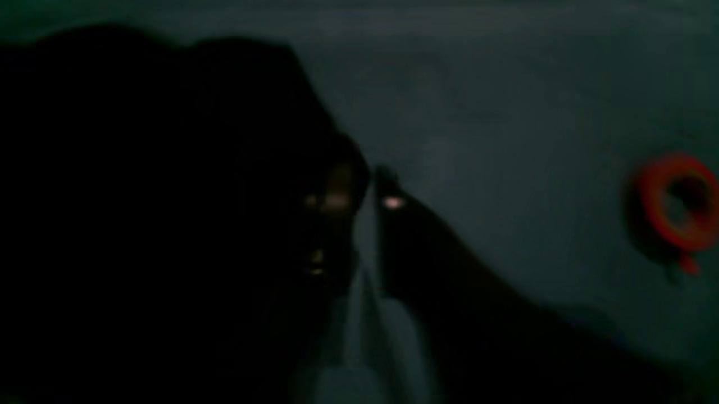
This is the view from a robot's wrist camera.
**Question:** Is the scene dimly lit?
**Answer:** Yes, the scene is very dark.

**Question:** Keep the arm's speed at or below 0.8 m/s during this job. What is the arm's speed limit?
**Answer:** 0.8 m/s

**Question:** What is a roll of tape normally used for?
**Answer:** It is normally used for sticking, sealing or marking things.

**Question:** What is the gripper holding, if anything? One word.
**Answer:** Unclear

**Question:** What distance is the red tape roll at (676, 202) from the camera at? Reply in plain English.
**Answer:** Roughly 170 mm.

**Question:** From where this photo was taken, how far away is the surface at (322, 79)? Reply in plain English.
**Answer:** I'd say 172 mm.

